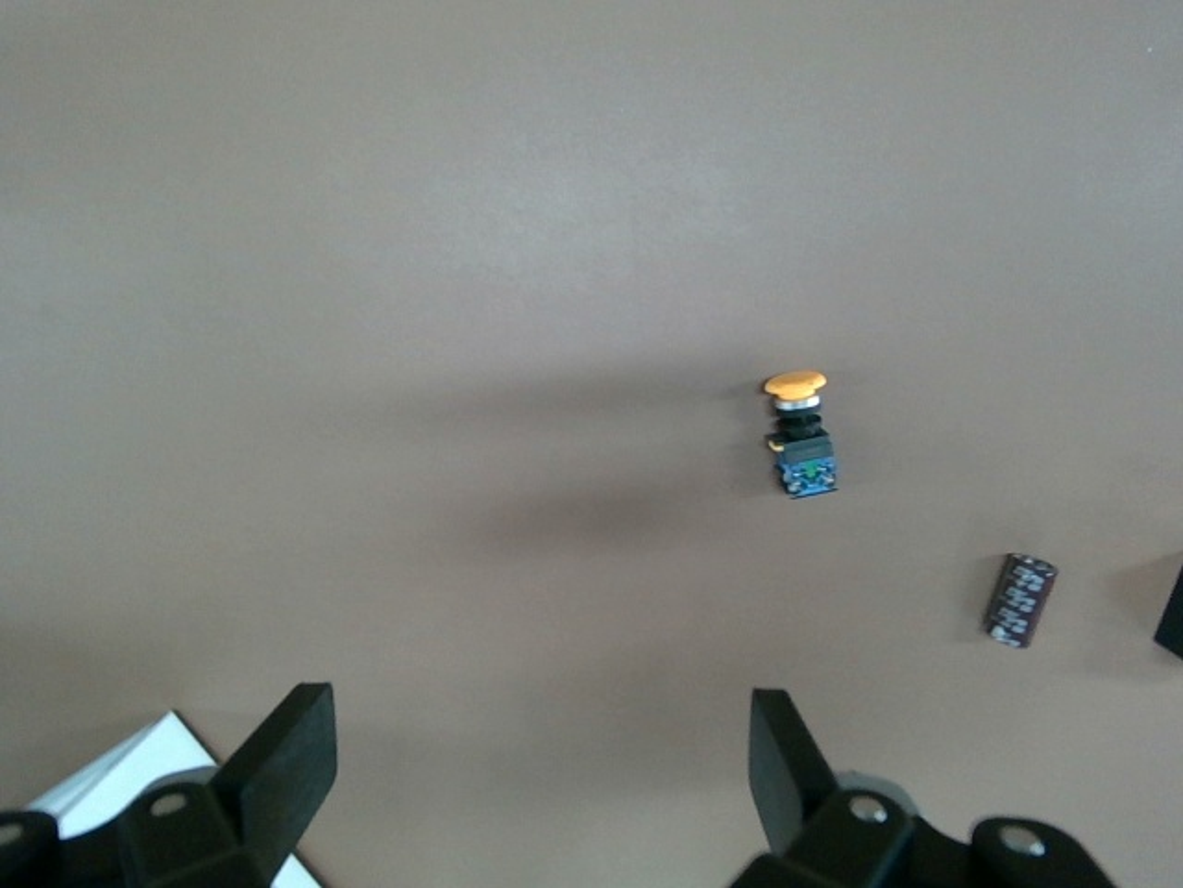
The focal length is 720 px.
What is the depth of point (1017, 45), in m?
0.444
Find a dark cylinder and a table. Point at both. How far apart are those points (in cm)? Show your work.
Dark cylinder: pixel (1015, 598), depth ≈ 50.1 cm
Table: pixel (536, 742), depth ≈ 54.7 cm
Difference across the image ≈ 36.2 cm
Depth difference = 54.7 − 50.1 = 4.6 cm
Straight-line distance = √(difference across the image² + depth difference²) = √(36.2² + 4.6²) = 36.5 cm
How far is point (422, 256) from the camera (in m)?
0.471
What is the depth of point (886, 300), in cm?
47.7
